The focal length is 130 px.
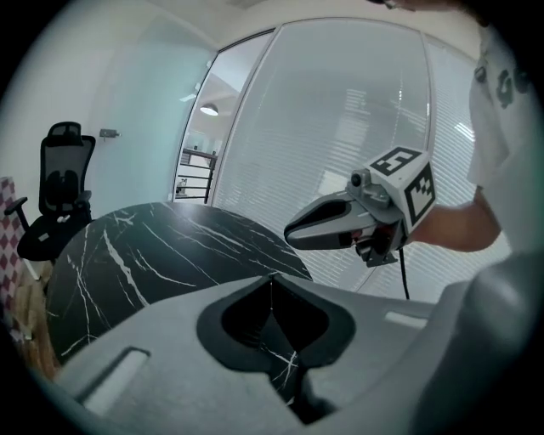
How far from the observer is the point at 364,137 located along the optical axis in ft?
1.470

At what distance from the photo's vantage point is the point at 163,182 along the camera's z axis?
132.8 cm

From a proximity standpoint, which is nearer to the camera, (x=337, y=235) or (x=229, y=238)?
(x=337, y=235)

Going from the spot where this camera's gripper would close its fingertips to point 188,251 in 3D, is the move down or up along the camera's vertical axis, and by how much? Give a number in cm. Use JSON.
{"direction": "down", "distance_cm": 5.7}

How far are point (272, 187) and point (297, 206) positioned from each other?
0.574 feet

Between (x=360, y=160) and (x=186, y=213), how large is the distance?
813 millimetres

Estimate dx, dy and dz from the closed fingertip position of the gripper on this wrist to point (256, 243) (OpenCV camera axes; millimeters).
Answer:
(-71, 65, 407)

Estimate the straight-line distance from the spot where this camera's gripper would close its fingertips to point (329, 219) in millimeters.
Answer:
85

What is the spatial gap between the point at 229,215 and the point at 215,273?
399 mm

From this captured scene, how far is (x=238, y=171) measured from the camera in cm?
81.3

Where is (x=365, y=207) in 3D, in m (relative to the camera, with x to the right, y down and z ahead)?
(0.111, -0.008, 0.134)

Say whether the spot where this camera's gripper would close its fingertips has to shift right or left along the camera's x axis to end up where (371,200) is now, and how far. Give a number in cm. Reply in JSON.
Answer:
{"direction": "right", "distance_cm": 10.9}

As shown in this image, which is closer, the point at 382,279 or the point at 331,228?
the point at 331,228

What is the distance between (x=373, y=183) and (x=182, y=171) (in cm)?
223.2

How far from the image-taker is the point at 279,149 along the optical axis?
25.84 inches

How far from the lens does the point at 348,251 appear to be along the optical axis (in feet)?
1.703

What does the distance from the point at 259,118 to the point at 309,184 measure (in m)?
0.535

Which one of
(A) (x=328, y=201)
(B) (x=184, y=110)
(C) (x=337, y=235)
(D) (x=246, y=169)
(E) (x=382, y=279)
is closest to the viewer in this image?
(C) (x=337, y=235)

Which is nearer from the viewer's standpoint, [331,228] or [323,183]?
[331,228]

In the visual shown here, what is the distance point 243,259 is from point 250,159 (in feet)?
1.990

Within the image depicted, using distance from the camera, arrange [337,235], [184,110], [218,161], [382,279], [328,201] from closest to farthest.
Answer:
1. [337,235]
2. [328,201]
3. [382,279]
4. [218,161]
5. [184,110]

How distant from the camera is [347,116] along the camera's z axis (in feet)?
1.529

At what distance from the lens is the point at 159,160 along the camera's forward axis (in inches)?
45.64

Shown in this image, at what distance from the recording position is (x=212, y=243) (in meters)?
0.418

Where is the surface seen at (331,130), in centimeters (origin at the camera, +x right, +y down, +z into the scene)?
(28.2, -40.0, 51.5)

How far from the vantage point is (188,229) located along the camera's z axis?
43.0 centimetres

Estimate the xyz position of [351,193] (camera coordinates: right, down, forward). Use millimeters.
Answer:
(115, -31, 167)
